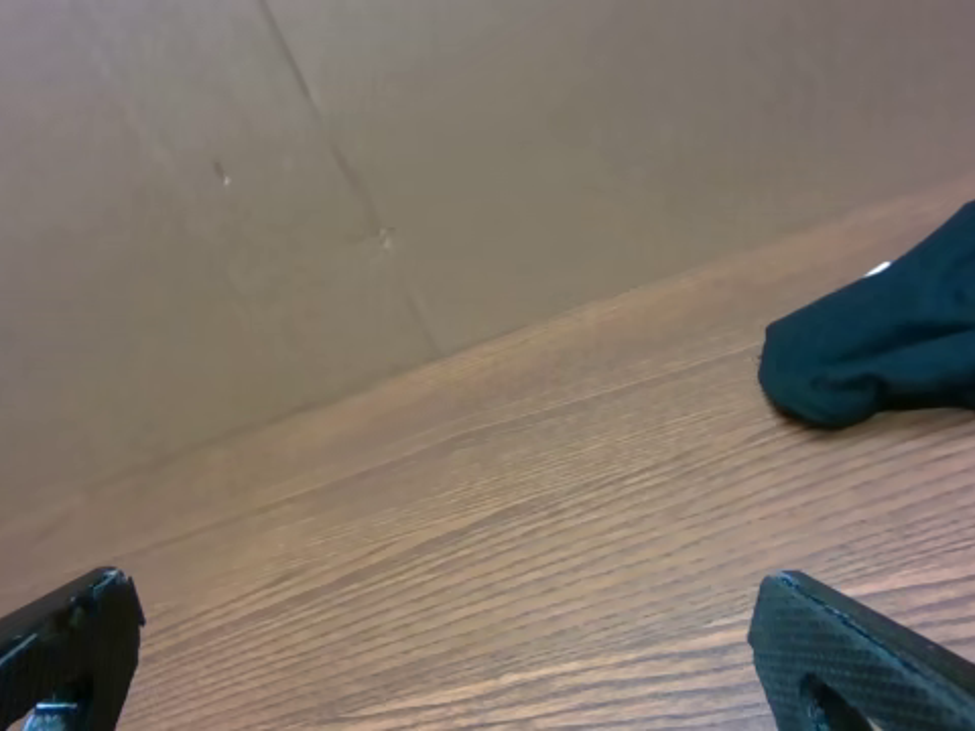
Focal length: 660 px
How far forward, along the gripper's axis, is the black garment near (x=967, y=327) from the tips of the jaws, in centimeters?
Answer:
25.0 cm.
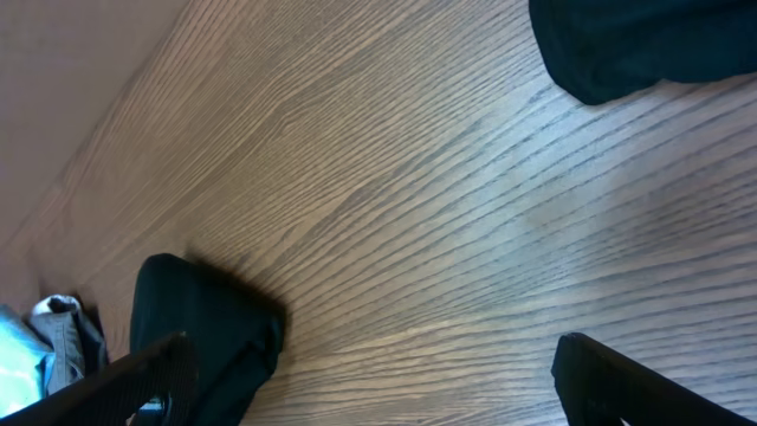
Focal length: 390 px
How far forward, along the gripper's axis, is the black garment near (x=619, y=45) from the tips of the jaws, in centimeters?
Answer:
13.5 cm.
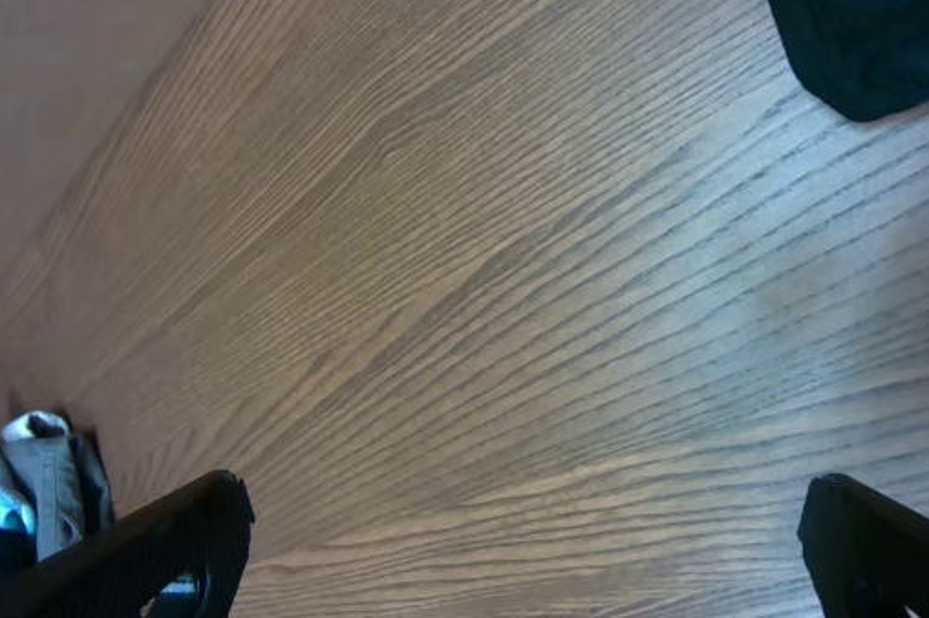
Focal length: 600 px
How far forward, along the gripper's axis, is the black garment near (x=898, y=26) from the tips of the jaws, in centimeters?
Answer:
13.7 cm.
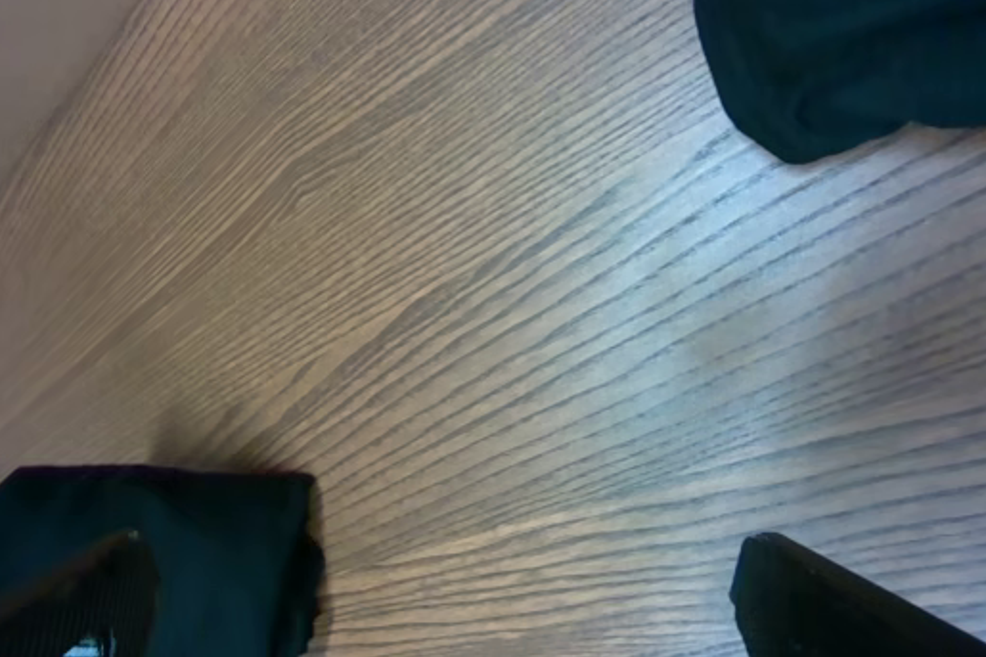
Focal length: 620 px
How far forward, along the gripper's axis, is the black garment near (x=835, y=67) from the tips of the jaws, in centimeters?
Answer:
13.6 cm.
